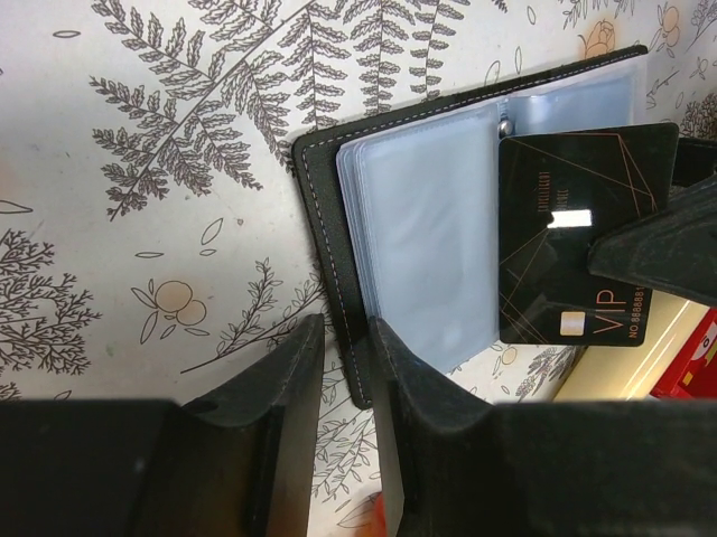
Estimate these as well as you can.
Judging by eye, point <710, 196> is 13.8 centimetres from the camera.
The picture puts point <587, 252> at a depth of 15.8 centimetres.
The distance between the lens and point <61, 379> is 12.0 centimetres.
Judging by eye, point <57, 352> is 11.7 centimetres from the camera.
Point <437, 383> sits 8.9 centimetres from the camera.
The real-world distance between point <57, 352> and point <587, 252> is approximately 17.3 centimetres.
